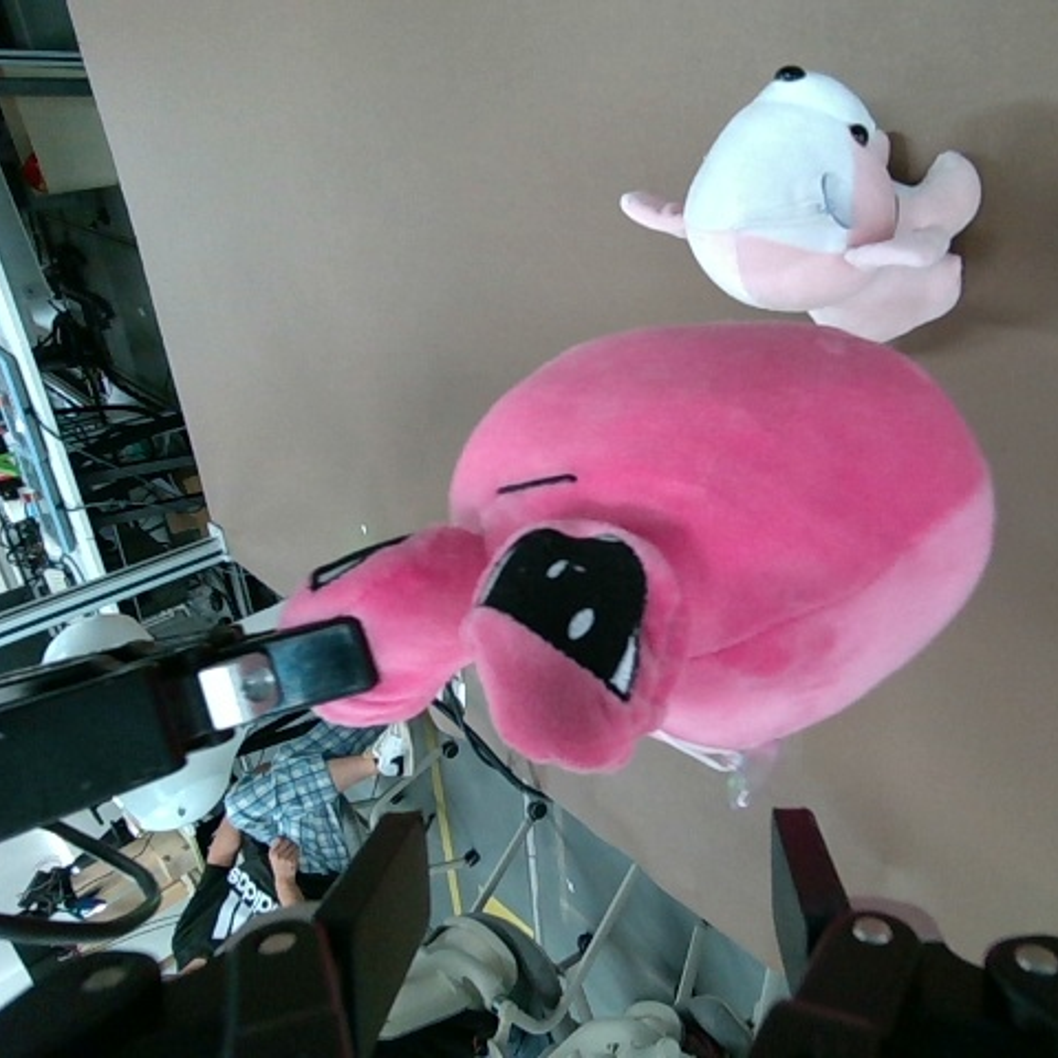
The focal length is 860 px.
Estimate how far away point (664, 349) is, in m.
0.236
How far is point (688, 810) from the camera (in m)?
0.885
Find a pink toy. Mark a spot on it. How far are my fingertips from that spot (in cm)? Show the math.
Where the fingertips would meet: pixel (597, 843), depth ≈ 16.4 cm
Pink toy: pixel (719, 523), depth ≈ 19.9 cm
Forward = object depth - fingertip depth = 19.9 - 16.4 = 3.5 cm
Right of the fingertips ≈ 2.6 cm
Down from the fingertips ≈ -6.2 cm
Straight-line distance = √(forward² + right² + down²) = √(3.5² + 2.6² + (-6.2)²) = 7.6 cm
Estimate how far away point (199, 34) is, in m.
1.008
